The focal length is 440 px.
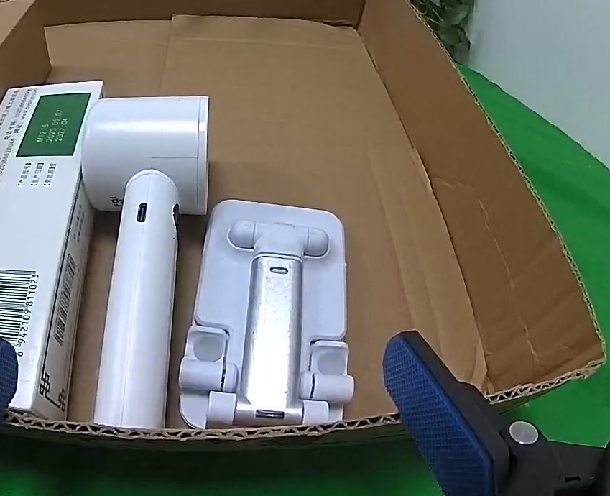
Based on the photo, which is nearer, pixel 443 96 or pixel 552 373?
pixel 552 373

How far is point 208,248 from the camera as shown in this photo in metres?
0.202

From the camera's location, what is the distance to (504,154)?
21.8cm

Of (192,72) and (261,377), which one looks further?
(192,72)

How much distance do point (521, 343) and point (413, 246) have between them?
90 mm

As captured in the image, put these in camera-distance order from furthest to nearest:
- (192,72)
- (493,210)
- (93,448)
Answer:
(192,72) → (493,210) → (93,448)

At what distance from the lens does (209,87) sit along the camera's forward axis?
313 millimetres

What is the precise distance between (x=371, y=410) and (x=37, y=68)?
1.064ft

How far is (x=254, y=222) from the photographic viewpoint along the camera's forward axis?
0.694 ft

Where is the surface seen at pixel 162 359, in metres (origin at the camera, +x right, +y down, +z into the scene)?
(-0.054, 0.044, 0.161)

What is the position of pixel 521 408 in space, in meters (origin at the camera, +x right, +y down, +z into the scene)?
(0.131, 0.093, 0.224)

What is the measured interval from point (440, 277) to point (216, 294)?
0.133 m

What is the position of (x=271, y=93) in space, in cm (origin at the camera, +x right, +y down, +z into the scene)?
(-2.3, -11.6, 32.1)

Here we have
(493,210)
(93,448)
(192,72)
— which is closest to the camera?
(93,448)

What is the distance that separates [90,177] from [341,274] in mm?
129

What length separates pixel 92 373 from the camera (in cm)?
17.6

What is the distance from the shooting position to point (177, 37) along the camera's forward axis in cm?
34.9

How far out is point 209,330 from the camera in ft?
0.578

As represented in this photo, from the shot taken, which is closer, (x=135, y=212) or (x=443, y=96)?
(x=135, y=212)

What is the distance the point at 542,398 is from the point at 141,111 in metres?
0.279

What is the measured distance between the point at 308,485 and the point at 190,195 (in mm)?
147

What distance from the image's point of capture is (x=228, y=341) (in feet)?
0.577

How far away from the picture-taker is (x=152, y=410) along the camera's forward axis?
14.8cm
